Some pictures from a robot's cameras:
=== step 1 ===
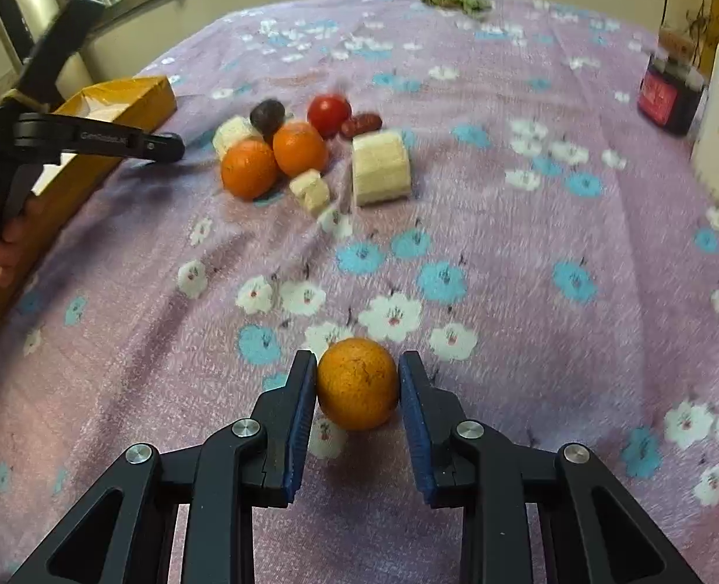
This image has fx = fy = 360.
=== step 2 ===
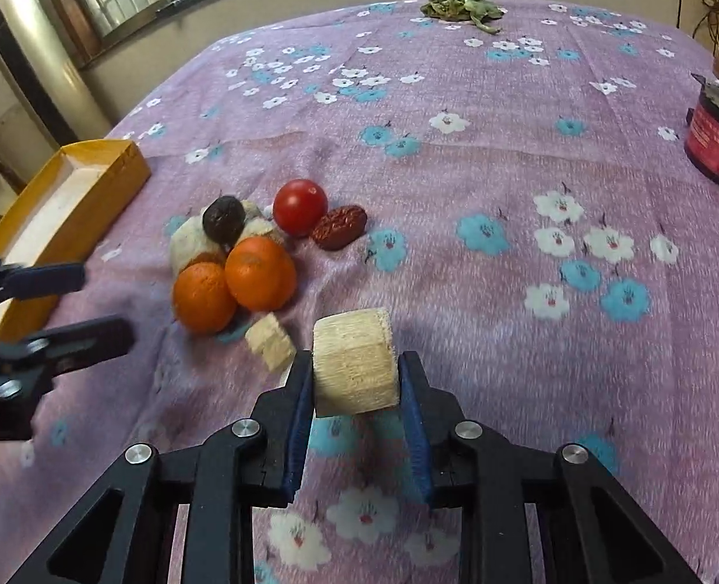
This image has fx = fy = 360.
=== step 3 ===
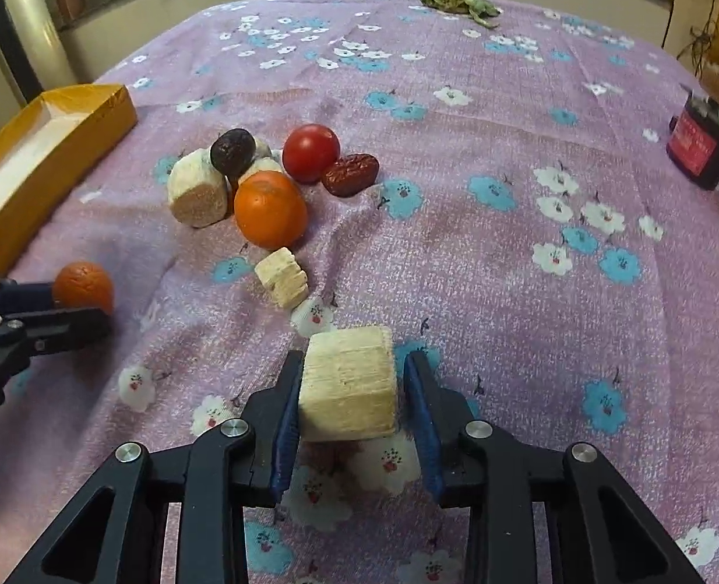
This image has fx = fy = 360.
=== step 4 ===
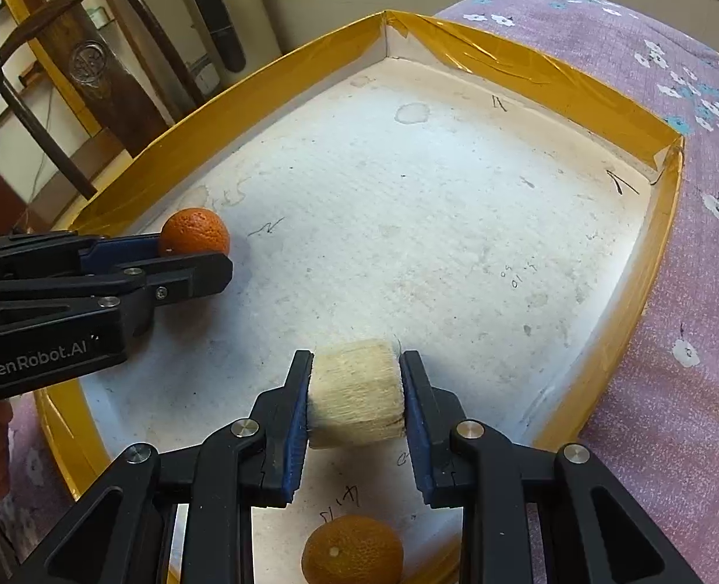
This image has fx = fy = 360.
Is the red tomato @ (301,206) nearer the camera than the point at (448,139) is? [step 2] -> Yes
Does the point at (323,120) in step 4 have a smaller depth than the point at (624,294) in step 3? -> No
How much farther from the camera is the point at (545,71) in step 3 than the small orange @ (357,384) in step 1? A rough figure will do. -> 0.15 m
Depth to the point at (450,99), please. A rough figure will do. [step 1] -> About 0.24 m
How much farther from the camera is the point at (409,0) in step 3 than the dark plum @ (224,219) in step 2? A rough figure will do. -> 0.22 m
